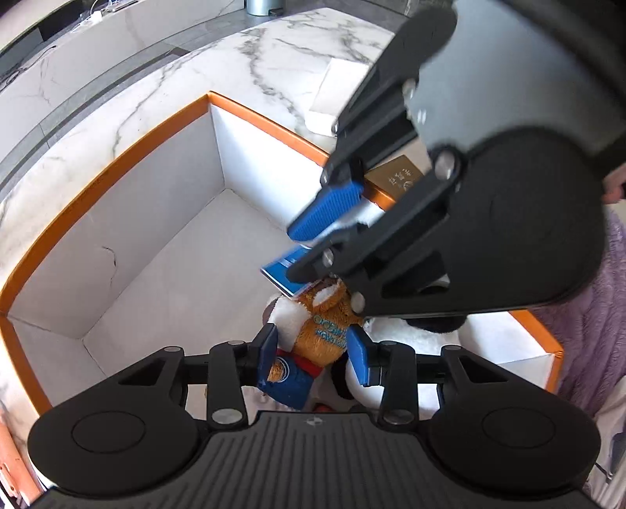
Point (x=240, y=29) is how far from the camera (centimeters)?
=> 114.3 centimeters.
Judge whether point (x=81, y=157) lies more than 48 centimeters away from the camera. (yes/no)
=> No.
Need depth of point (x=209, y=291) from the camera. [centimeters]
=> 22.9 centimeters.
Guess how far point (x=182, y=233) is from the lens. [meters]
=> 0.246 meters.
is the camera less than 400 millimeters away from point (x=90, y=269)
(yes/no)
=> Yes.
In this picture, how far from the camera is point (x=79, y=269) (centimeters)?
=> 16.5 centimeters.
